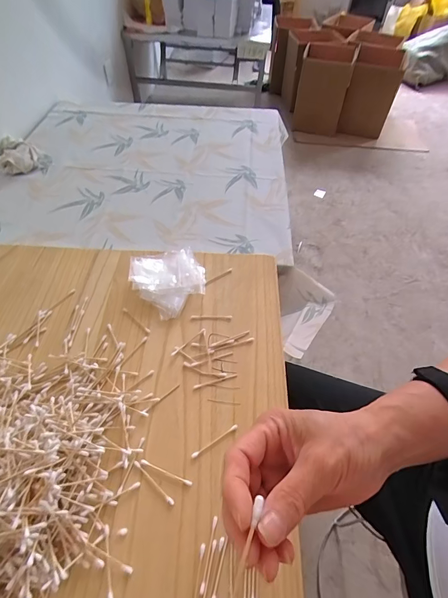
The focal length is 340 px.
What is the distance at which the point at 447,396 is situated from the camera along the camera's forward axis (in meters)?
0.26

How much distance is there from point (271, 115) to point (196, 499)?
3.711ft

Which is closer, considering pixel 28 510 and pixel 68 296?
pixel 28 510

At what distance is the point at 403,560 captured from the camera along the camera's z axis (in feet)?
1.26

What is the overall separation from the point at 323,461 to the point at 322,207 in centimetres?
142.3

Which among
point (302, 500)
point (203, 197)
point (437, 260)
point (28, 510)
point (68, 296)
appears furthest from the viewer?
point (437, 260)

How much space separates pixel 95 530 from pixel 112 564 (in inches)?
1.58

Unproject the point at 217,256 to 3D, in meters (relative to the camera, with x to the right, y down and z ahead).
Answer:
(-0.013, -0.081, 0.650)

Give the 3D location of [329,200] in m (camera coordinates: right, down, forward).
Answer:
(0.469, -0.437, 1.505)

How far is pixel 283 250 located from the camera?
2.374ft

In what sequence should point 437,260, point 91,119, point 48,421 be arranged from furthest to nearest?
point 437,260 → point 91,119 → point 48,421

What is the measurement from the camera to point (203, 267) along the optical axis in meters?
0.63

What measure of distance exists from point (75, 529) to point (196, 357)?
0.853 feet

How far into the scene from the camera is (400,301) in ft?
3.98

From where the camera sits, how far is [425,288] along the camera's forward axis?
124.7 cm

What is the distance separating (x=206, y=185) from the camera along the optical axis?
2.905ft

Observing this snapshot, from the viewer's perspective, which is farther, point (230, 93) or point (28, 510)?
point (230, 93)

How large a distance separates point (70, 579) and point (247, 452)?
306 millimetres

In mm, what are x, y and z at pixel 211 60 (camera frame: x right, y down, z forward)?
(-77, -1524, 2161)

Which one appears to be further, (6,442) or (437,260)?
(437,260)

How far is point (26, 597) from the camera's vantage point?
333 mm

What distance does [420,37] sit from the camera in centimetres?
193.9

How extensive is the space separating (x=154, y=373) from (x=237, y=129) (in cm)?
86.2
